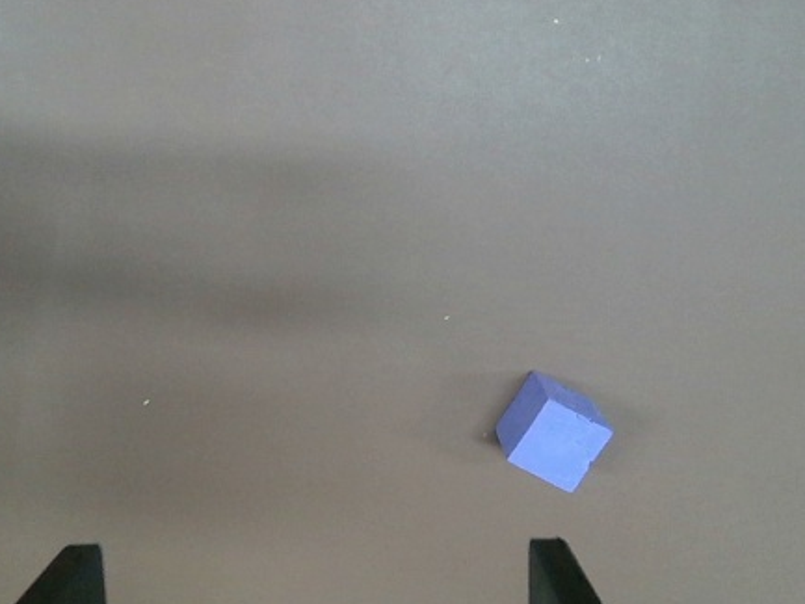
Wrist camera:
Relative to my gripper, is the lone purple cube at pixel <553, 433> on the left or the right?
The answer is right.
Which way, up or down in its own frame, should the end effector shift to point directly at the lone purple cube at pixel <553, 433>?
It's down.
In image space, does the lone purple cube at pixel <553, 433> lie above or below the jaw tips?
In the shot, the lone purple cube at pixel <553, 433> is above the jaw tips.
